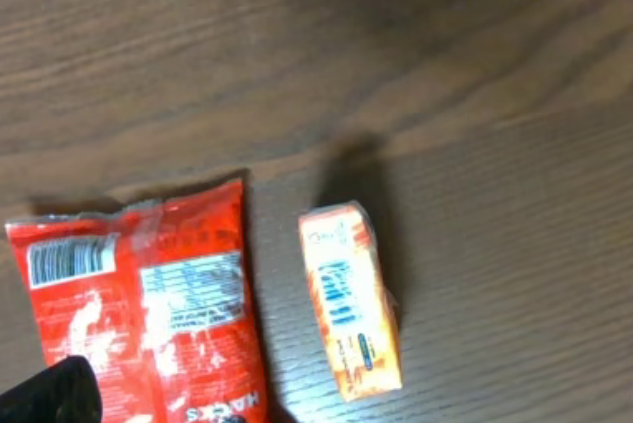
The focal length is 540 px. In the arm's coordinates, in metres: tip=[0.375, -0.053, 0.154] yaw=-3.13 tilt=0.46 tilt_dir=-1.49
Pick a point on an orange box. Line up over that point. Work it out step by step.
Orange box: pixel (347, 289)
Where the gripper would land: (366, 296)
Gap right in the picture ≈ -0.008 m
Gap up in the picture ≈ 0.002 m
Picture right, in the arm's axes = (cos(yaw), sin(yaw)) = (cos(-3.13), sin(-3.13)) = (-1.000, -0.012)
Picture up, in the arm's axes = (-sin(yaw), cos(yaw)) = (0.012, -1.000)
Move = gap right × picture right + gap up × picture up = -0.008 × (-1.000, -0.012) + 0.002 × (0.012, -1.000) = (0.008, -0.002) m
New position = tip + move = (0.375, -0.053) + (0.008, -0.002) = (0.383, -0.055) m
Distance to move = √(0.008² + (-0.002)²) = 0.008 m
Already lined up (within 0.02 m)? 0.008 < 0.02, so yes
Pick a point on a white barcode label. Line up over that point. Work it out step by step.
White barcode label: pixel (73, 257)
Where the gripper would land: (366, 296)
Gap right in the picture ≈ -0.129 m
Gap up in the picture ≈ 0.011 m
Picture right, in the arm's axes = (cos(yaw), sin(yaw)) = (cos(-3.13), sin(-3.13)) = (-1.000, -0.012)
Picture up, in the arm's axes = (-sin(yaw), cos(yaw)) = (0.012, -1.000)
Move = gap right × picture right + gap up × picture up = -0.129 × (-1.000, -0.012) + 0.011 × (0.012, -1.000) = (0.129, -0.009) m
New position = tip + move = (0.375, -0.053) + (0.129, -0.009) = (0.504, -0.062) m
Distance to move = √(0.129² + (-0.009)²) = 0.129 m
Already lined up (within 0.02 m)? 0.129 ≥ 0.02, so no
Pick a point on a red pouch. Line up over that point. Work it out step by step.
Red pouch: pixel (133, 274)
Where the gripper would land: (366, 296)
Gap right in the picture ≈ -0.101 m
Gap up in the picture ≈ 0.005 m
Picture right, in the arm's axes = (cos(yaw), sin(yaw)) = (cos(-3.13), sin(-3.13)) = (-1.000, -0.012)
Picture up, in the arm's axes = (-sin(yaw), cos(yaw)) = (0.012, -1.000)
Move = gap right × picture right + gap up × picture up = -0.101 × (-1.000, -0.012) + 0.005 × (0.012, -1.000) = (0.101, -0.004) m
New position = tip + move = (0.375, -0.053) + (0.101, -0.004) = (0.476, -0.057) m
Distance to move = √(0.101² + (-0.004)²) = 0.101 m
Already lined up (within 0.02 m)? 0.101 ≥ 0.02, so no
